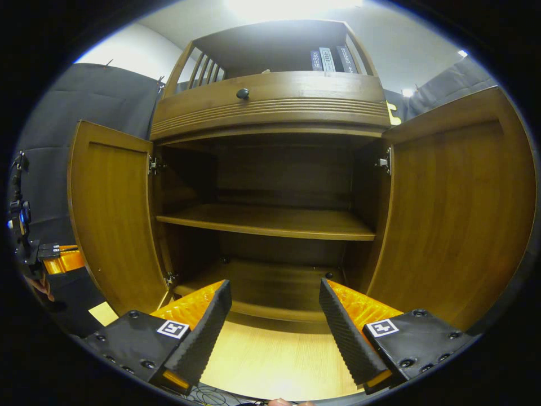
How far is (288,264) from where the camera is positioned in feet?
2.349

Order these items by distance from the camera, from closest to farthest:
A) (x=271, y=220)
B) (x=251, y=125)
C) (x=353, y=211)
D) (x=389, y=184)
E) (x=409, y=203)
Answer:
(x=409, y=203) < (x=389, y=184) < (x=251, y=125) < (x=271, y=220) < (x=353, y=211)

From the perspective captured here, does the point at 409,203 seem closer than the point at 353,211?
Yes

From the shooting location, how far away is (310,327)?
43.1 cm

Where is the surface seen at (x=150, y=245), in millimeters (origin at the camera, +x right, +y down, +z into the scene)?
(-322, 127, 399)

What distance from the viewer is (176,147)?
0.471m

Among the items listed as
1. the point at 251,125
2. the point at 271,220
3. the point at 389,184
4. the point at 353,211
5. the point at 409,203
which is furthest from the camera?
the point at 353,211

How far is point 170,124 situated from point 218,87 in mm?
153

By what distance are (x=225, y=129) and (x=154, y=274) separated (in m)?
0.461

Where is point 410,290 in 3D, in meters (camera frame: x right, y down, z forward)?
(0.186, 0.130, 0.160)

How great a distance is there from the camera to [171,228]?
1.602ft

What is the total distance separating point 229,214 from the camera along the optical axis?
501 mm

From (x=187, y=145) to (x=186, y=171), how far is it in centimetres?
10.0

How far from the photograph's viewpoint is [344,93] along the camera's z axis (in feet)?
0.893

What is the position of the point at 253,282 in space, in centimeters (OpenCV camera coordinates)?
(-5.9, 31.0, 57.3)

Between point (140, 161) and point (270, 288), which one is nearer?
point (140, 161)

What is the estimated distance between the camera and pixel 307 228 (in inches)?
14.88

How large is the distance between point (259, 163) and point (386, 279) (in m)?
0.595

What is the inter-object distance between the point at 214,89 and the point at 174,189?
0.342m

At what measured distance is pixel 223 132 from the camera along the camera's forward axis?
0.344m

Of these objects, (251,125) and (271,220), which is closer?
(251,125)

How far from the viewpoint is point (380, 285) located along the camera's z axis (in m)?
0.252

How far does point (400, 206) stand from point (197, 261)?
66.6cm
